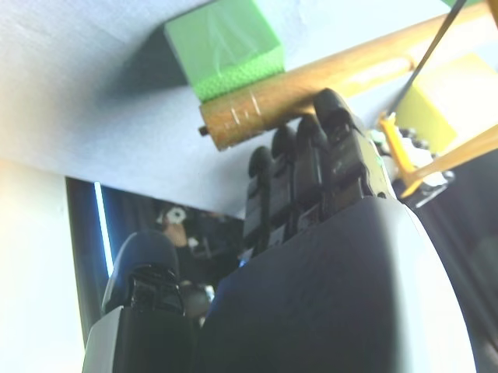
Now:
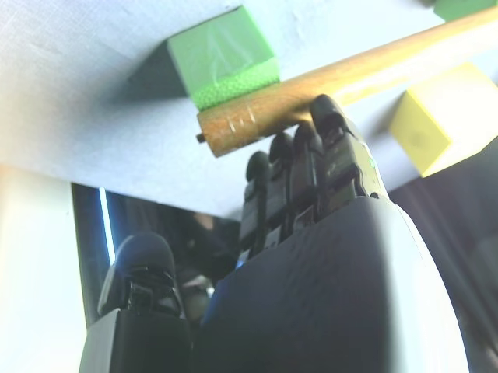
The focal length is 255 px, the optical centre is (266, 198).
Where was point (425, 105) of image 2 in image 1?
[430, 98]
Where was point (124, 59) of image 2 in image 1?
[117, 43]
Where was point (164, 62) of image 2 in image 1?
[161, 47]
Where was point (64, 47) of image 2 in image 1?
[53, 28]
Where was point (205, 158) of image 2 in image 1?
[205, 151]
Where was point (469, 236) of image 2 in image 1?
[469, 233]
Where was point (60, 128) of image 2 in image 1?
[50, 117]
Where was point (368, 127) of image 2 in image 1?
[371, 120]
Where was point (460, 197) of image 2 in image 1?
[460, 194]
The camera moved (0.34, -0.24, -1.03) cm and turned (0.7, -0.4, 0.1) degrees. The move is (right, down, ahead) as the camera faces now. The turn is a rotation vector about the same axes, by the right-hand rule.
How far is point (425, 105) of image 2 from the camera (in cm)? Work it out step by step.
In image 1: (430, 98)
Lens distortion: small
Corrected for the turn = (430, 98) rotated by (-0.7, 0.4, -0.1) degrees = (432, 101)
Shift in x = 432 − 425 = 7 px, too small to triangulate
Depth by eye ≈ 36.9 cm
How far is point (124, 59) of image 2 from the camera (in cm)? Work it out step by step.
In image 1: (117, 43)
Lens distortion: small
Corrected for the turn = (117, 43) rotated by (-0.7, 0.4, -0.1) degrees = (120, 48)
Shift in y = 48 − 59 = -11 px
Pixels from centre = 48 − 198 = -150 px
Depth = (focal length × move down − pixels from centre × move ahead) / shift = (255 × (-0.24) − (-150) × (-1.03)) / (-11) = (-61.2 − 154.5) / (-11) = -215.7 / (-11) = 19.6 cm
